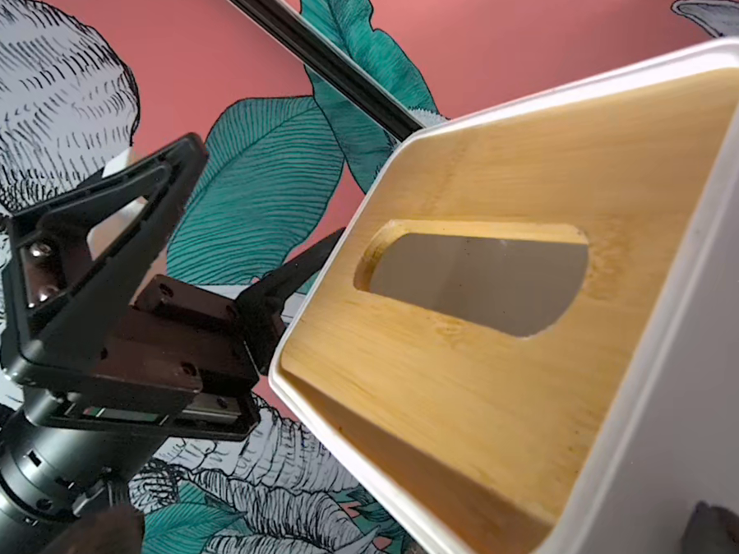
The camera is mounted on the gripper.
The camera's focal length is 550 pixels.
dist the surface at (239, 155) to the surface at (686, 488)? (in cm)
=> ~72.8 cm
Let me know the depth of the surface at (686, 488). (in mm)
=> ~94 mm
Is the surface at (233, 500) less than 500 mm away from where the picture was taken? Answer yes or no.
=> no
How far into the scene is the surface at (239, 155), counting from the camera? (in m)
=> ~0.758 m
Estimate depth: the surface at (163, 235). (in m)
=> ~0.183 m
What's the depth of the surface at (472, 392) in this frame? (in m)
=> ~0.128 m
